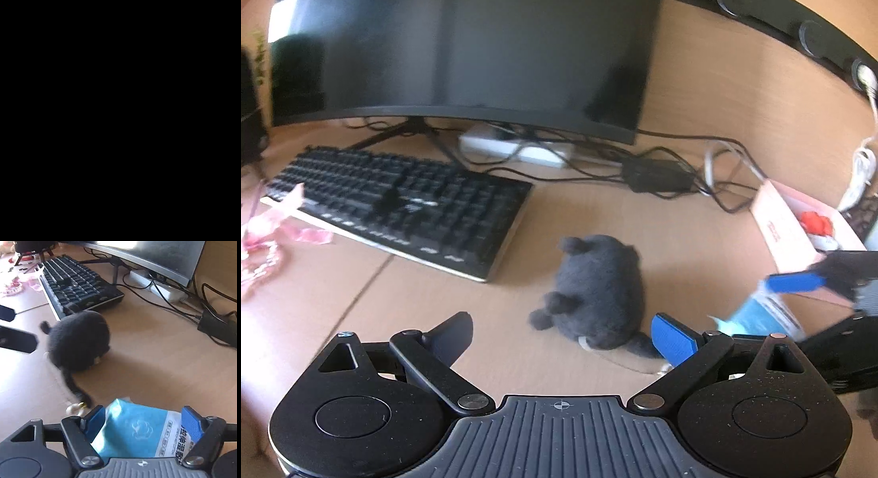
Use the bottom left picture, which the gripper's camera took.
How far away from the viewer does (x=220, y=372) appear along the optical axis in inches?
10.18

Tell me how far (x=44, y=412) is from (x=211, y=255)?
1.491ft

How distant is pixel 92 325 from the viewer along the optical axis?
0.212 meters

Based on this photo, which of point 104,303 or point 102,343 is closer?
point 102,343

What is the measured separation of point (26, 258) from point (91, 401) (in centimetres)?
79.8

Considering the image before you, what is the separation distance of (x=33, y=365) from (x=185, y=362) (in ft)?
0.779

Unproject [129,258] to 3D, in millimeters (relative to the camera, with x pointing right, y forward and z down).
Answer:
(18, 377, -238)

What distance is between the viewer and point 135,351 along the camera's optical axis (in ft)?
0.927

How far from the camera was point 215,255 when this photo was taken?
321 mm

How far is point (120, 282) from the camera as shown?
482 millimetres

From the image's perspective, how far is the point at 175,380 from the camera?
24.3 cm

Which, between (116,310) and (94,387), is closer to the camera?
(94,387)

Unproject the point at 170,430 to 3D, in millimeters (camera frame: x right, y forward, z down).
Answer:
(38, 124, 54)

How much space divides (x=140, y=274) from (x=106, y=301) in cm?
21.4

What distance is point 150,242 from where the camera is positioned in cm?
30.9

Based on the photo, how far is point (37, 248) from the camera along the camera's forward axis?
0.588m

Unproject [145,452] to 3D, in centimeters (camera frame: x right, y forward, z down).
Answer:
(1.7, 11.4, 6.6)

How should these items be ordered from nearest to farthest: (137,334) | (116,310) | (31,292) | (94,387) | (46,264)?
(94,387) < (137,334) < (116,310) < (31,292) < (46,264)

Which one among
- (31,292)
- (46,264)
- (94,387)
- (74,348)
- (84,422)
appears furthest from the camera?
(46,264)

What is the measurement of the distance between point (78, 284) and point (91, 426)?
344mm

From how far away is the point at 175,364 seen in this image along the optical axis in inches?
10.44

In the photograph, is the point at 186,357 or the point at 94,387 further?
the point at 186,357

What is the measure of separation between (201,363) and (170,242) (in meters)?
0.228
